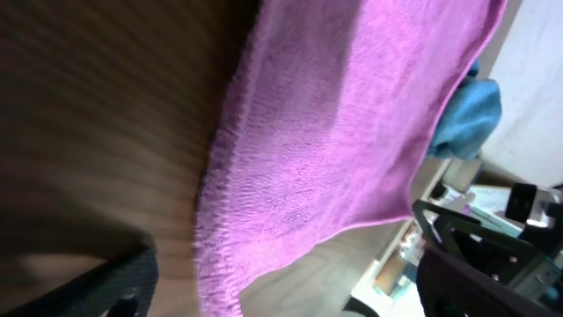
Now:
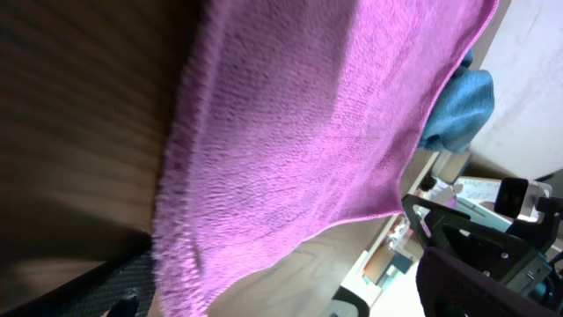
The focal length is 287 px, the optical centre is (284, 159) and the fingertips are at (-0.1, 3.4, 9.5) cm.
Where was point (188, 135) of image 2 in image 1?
[231, 139]
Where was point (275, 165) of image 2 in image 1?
[296, 168]
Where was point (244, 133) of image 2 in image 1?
[271, 139]
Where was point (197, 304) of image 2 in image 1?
[230, 288]
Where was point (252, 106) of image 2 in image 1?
[279, 115]
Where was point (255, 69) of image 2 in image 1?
[283, 84]
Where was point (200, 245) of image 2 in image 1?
[228, 238]
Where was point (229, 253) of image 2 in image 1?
[253, 249]
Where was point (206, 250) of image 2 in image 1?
[234, 244]
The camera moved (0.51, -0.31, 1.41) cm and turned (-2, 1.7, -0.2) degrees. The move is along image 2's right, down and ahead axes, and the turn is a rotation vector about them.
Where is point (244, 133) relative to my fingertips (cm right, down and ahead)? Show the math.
Match in image 1: (271, 139)
Lens distortion: small
Corrected for the turn = (271, 139) rotated by (2, -1.7, 0.2) degrees = (262, 129)
Disparity in x = 262 - 244 = 18 px
Pixels from centre = 262 - 284 = -22 px
Depth = (focal length * move right - pixels from centre * move ahead) / disparity = (287 * 0.51 - (-22) * 1.41) / 18 = (146.37 - (-31.02)) / 18 = 177.39 / 18 = 9.9 cm
Right of the camera = (x - centre x) * depth / focal length = (244 - 284) * 9.9 / 287 = -1.4 cm
Down from the camera = (y - centre y) * depth / focal length = (133 - 159) * 9.9 / 287 = -0.9 cm
Offset = (right, down, depth) - fingertips = (-1.4, -0.9, 9.9) - (-0.1, 3.4, 9.5) = (-1.3, -4.3, 0.4) cm
Would closing now pinch that exact spot? no
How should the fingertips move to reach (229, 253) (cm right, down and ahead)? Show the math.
Match in image 1: (253, 249)
Lens distortion: small
Corrected for the turn = (253, 249) rotated by (2, -1.7, 0.2) degrees = (244, 238)
Disparity in x = 244 - 229 = 15 px
Pixels from centre = 244 - 284 = -40 px
Depth = (focal length * move right - pixels from centre * move ahead) / disparity = (287 * 0.51 - (-40) * 1.41) / 15 = (146.37 - (-56.4)) / 15 = 202.77 / 15 = 13.5 cm
Right of the camera = (x - centre x) * depth / focal length = (229 - 284) * 13.5 / 287 = -2.6 cm
Down from the camera = (y - centre y) * depth / focal length = (253 - 159) * 13.5 / 287 = 4.4 cm
Offset = (right, down, depth) - fingertips = (-2.6, 4.4, 13.5) - (-0.1, 3.4, 9.5) = (-2.5, 1.0, 4.0) cm
Would closing now pinch that exact spot? no
